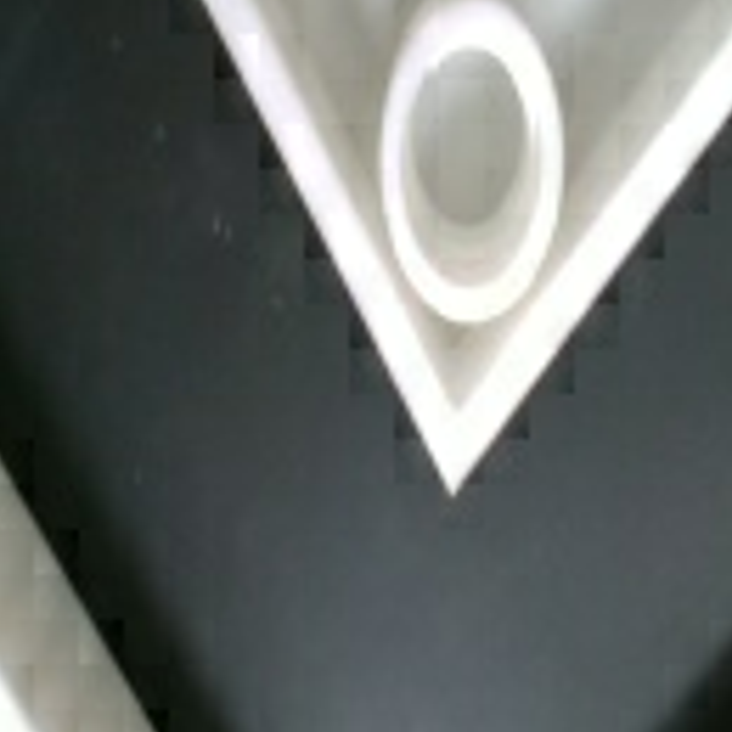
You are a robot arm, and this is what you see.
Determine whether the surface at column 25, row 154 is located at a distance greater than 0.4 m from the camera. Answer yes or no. No.
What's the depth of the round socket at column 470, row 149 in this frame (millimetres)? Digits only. 179
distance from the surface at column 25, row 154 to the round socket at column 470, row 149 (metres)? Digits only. 0.089
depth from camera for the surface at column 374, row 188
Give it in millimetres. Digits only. 178
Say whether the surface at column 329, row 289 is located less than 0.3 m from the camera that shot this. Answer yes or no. Yes.
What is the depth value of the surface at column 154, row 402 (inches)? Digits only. 7.6
